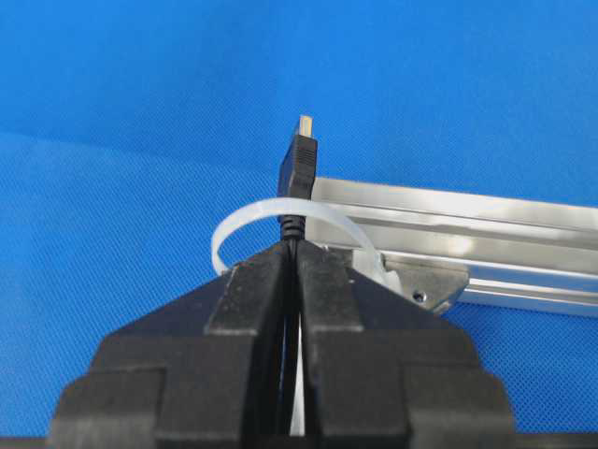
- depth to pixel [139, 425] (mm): 77
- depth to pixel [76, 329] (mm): 198
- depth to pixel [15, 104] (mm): 251
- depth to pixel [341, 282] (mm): 119
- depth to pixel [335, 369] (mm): 84
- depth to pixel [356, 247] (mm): 183
